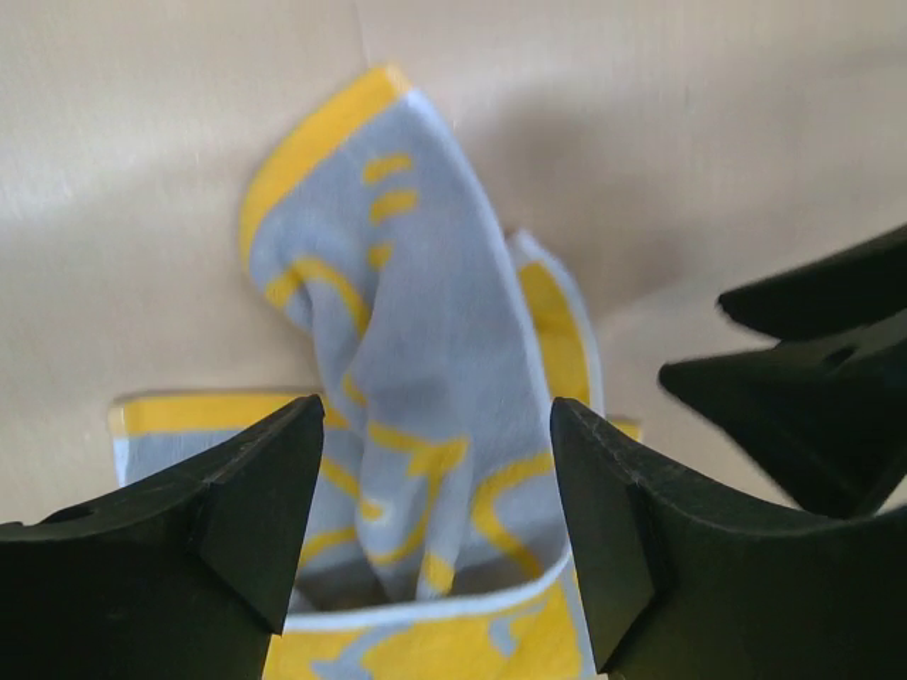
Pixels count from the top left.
In the pointing direction, the distance still to close between the jaws and the towel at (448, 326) is 5.2 centimeters.
The left/right gap between the gripper fingers and the towel measures 0.3 centimeters right.
